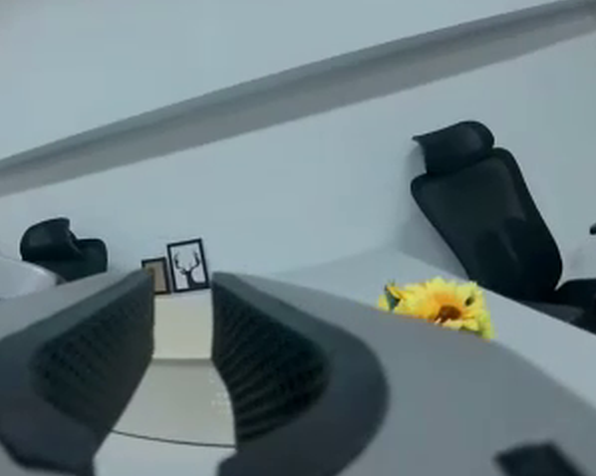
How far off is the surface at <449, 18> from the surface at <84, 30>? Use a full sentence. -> The estimated distance from the surface at <449, 18> to the surface at <84, 30> is 153.9 cm.
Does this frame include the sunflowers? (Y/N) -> Y
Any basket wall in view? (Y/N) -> N
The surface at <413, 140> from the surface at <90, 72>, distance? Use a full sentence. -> As the crow flies, the surface at <413, 140> to the surface at <90, 72> is 134.3 cm.
